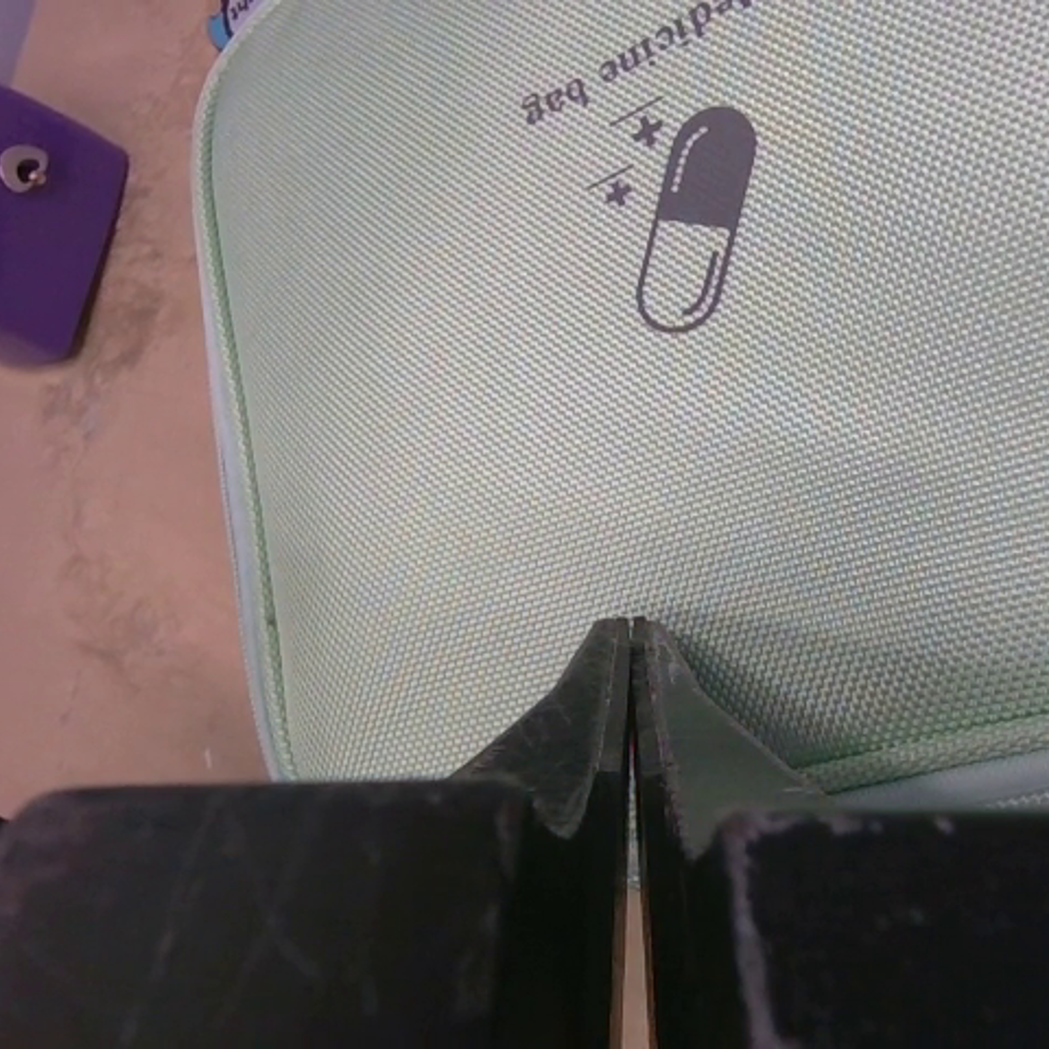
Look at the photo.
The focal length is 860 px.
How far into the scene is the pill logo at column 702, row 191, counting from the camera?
The pill logo at column 702, row 191 sits about 14.7 cm away.
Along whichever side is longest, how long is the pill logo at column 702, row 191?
3.9 cm or so.
